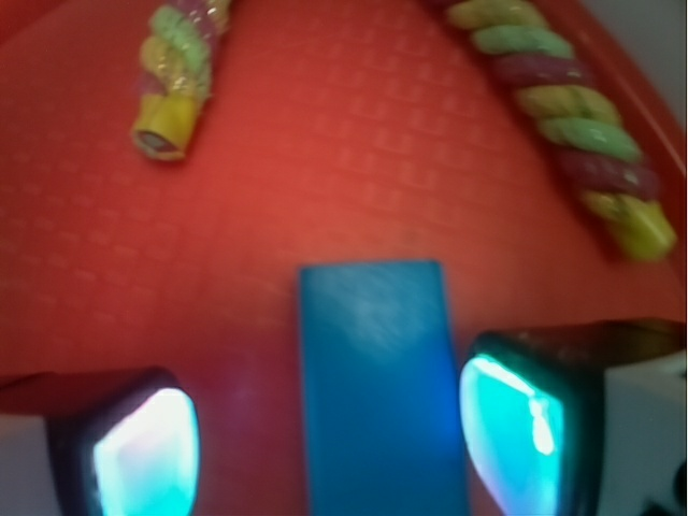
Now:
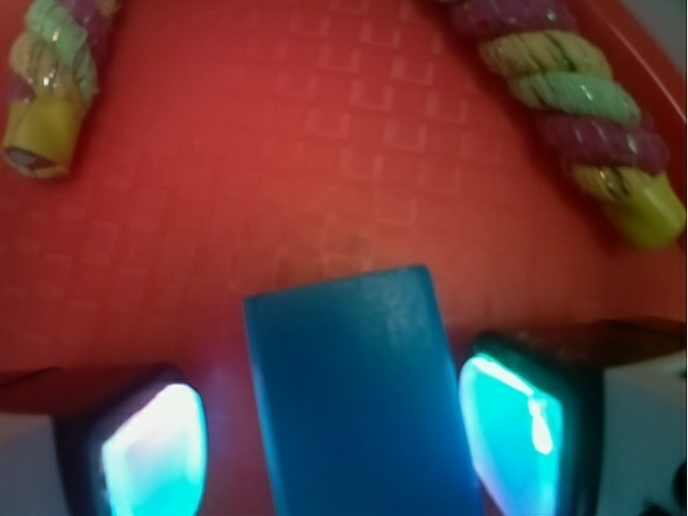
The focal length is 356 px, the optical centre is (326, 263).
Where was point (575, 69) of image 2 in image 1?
[591, 116]
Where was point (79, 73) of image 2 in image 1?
[199, 79]
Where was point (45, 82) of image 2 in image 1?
[177, 83]
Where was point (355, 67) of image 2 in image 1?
[416, 99]
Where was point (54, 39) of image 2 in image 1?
[184, 48]
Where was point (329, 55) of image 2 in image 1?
[396, 87]
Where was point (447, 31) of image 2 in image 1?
[490, 77]
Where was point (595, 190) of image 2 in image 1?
[600, 211]
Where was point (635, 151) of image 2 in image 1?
[635, 182]
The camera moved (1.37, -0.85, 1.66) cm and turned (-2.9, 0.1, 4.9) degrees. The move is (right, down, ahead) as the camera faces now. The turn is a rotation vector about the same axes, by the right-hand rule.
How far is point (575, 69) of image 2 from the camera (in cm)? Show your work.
In image 1: (591, 116)
Lens distortion: too large to triangulate
Depth by eye ≈ 5.9 cm
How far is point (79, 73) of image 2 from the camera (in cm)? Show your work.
In image 1: (199, 79)
Lens distortion: too large to triangulate
Depth by eye ≈ 6.4 cm
